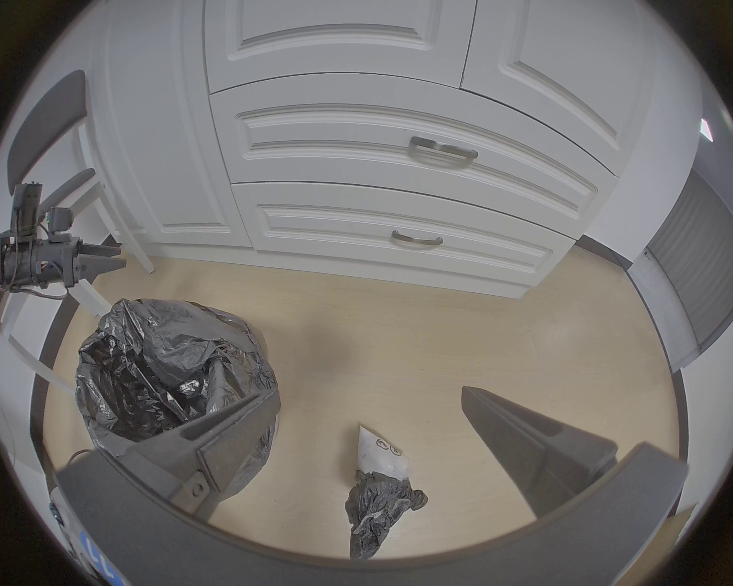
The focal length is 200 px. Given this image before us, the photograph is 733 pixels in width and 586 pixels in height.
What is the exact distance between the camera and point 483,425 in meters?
0.071

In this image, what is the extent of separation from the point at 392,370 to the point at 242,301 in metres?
0.412

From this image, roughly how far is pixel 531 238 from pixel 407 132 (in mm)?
347

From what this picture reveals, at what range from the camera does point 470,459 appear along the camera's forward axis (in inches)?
11.31

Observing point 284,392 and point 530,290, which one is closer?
point 284,392

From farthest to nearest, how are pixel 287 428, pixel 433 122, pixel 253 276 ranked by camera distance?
1. pixel 253 276
2. pixel 287 428
3. pixel 433 122

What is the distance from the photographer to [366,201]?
349mm

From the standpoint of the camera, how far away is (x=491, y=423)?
0.065m

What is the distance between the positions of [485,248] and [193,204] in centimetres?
70.3

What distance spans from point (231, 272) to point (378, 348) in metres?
0.482

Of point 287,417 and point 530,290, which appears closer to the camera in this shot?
point 287,417

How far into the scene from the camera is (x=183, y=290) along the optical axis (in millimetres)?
468

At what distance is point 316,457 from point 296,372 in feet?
0.552

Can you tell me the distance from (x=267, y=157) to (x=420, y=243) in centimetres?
33.8

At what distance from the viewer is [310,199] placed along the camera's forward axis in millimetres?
355

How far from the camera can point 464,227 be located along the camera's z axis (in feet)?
1.214

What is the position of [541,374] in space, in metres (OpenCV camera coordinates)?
(0.468, 0.214, 0.397)

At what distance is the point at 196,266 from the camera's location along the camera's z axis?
20.73 inches

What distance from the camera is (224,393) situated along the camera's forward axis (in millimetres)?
137

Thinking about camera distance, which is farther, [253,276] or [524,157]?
[253,276]

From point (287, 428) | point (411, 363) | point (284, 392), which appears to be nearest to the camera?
point (287, 428)

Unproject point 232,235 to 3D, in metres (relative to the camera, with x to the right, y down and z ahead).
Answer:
(-0.346, -0.149, 0.439)

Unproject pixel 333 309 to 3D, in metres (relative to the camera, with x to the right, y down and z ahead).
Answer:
(-0.081, 0.039, 0.477)
